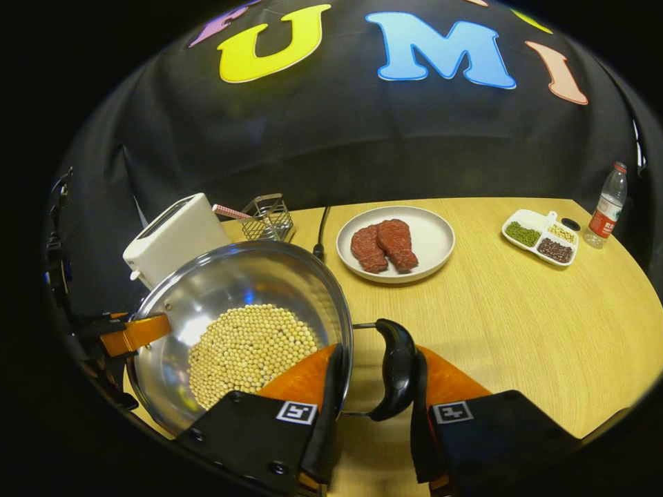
depth of point (277, 114)
1: 718 millimeters
2: 451 millimeters
3: 1144 millimeters
Answer: 2: 451 millimeters
I want to know how far point (360, 100) is from the camera.
1: 404 millimeters
2: 1896 millimeters
3: 875 millimeters
Answer: 1: 404 millimeters
How far off is point (477, 226) from point (280, 337)?
1: 282 millimeters
2: 422 millimeters
Answer: 2: 422 millimeters
Find the depth of point (540, 212).
1: 358 millimeters
2: 103 millimeters
3: 192 millimeters
4: 665 millimeters
Answer: 1: 358 millimeters
